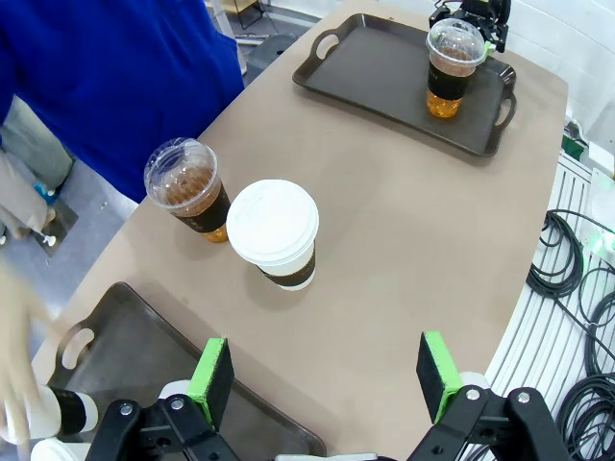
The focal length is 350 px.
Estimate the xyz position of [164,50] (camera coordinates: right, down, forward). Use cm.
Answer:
(-22.7, -29.6, 47.0)

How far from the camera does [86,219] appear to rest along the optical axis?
1.628 meters

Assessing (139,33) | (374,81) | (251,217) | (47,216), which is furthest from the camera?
(47,216)

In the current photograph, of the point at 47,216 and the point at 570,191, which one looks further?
the point at 47,216

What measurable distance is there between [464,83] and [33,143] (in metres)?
1.931

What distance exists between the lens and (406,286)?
0.456 metres

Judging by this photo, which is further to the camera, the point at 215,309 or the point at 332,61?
the point at 332,61

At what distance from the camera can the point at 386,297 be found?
0.454m

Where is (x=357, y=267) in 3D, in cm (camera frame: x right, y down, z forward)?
(7.1, 4.4, 47.5)

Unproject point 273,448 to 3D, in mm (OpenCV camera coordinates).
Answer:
(-42, 270, 385)

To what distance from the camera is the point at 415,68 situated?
0.619 m

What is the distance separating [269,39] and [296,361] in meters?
1.561

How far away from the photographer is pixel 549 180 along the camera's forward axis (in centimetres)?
49.6

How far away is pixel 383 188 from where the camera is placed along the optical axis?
0.519m

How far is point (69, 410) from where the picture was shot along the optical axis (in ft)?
1.116

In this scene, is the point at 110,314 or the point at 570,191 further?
the point at 570,191

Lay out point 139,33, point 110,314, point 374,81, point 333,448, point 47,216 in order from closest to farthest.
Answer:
point 333,448 < point 139,33 < point 110,314 < point 374,81 < point 47,216

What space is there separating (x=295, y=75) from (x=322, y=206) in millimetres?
273

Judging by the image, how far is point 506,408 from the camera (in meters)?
0.085

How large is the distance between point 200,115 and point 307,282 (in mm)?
388

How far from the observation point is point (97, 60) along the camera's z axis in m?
0.401

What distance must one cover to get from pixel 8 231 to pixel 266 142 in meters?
2.184

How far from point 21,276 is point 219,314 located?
1.884 m
